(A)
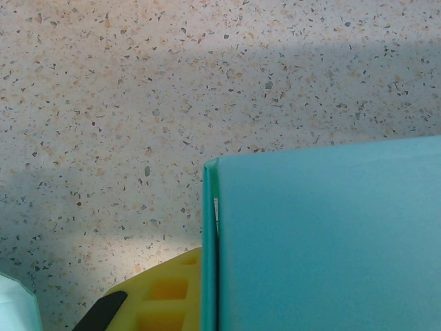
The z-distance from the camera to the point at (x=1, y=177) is 14.8 cm.
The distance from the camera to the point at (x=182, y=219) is 14.7 cm.
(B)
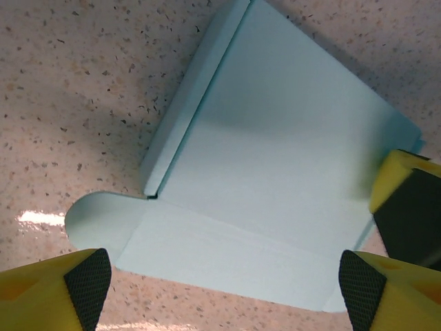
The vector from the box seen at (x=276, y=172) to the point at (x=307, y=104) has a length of 4.0 cm.
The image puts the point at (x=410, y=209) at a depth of 13.1 cm.
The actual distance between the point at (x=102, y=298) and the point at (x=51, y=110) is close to 10.1 cm.
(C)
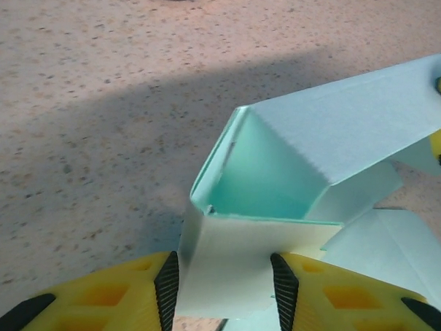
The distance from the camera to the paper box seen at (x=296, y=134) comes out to 9.3 cm.
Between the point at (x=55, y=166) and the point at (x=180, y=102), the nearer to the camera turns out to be the point at (x=55, y=166).
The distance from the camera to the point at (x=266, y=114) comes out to 9.4 cm.
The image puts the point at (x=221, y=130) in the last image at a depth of 20.1 cm.
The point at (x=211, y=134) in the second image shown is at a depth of 12.8 cm.
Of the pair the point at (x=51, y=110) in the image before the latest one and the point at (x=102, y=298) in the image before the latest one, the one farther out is the point at (x=51, y=110) in the image before the latest one.
